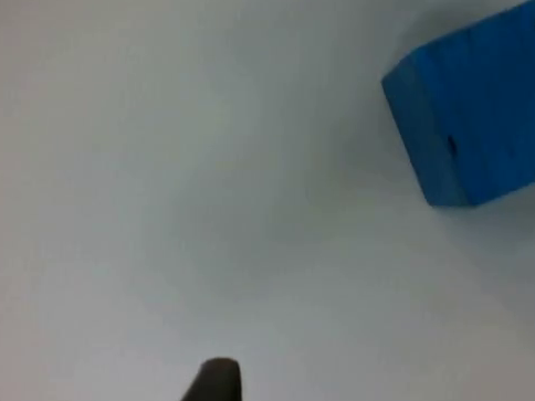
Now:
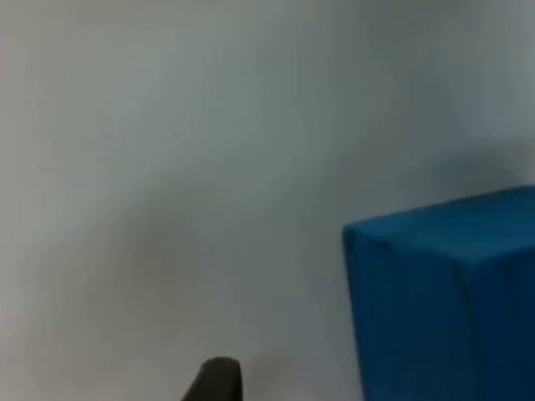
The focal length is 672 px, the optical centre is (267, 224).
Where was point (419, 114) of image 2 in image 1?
[409, 5]
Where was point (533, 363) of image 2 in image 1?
[453, 98]
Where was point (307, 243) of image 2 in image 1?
[356, 97]
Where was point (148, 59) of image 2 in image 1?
[244, 16]
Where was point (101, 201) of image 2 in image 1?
[236, 96]
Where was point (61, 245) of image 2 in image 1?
[221, 123]
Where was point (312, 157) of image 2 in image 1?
[347, 46]
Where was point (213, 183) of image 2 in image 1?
[293, 74]
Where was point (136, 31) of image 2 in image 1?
[235, 3]
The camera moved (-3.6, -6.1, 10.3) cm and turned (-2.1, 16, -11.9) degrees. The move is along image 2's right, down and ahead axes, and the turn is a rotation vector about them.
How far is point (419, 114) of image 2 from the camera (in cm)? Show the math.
Same point in image 1: (409, 5)
Lens distortion: small
Without the rotation = (409, 5) rotated by (2.1, -16, 11.9) degrees = (265, -2)
Parallax in x = 265 - 419 = -154 px
Pixels from centre = 265 - 267 = -2 px
Depth = (focal length × move right - pixels from centre × move ahead) / parallax = (672 × (-3.6) - (-2) × 10.3) / (-154) = (-2419.2 - (-20.6)) / (-154) = -2398.6 / (-154) = 15.6 cm
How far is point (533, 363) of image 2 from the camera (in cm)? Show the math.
Same point in image 1: (453, 98)
Lens distortion: small
Without the rotation = (453, 98) rotated by (2.1, -16, 11.9) degrees = (286, 99)
Parallax in y = 99 - 363 = -264 px
Pixels from centre = 99 - 224 = -125 px
Depth = (focal length × move down - pixels from centre × move ahead) / parallax = (672 × (-6.1) - (-125) × 10.3) / (-264) = (-4099.2 - (-1287.5)) / (-264) = -2811.7 / (-264) = 10.7 cm
